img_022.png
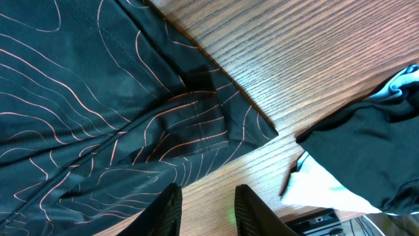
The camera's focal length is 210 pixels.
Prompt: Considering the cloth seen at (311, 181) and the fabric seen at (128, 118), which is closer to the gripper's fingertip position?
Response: fabric

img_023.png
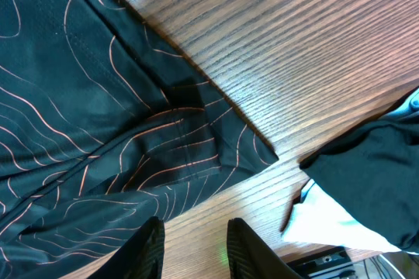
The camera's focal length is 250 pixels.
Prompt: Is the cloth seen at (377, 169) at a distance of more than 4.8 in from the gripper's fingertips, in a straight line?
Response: Yes

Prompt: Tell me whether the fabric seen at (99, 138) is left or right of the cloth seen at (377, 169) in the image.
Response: left

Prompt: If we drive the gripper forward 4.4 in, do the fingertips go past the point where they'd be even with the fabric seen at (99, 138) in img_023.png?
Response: Yes

